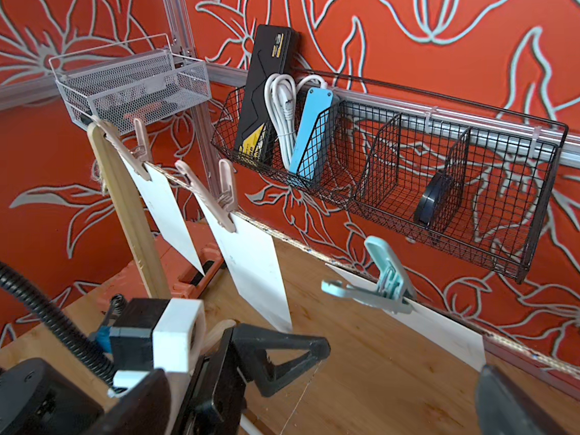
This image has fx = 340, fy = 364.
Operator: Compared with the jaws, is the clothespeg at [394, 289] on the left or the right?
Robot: right
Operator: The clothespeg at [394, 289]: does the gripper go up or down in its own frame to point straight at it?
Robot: down
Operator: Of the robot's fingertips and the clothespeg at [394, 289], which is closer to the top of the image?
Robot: the clothespeg at [394, 289]
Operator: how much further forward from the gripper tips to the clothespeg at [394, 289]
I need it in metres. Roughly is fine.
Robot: 0.08
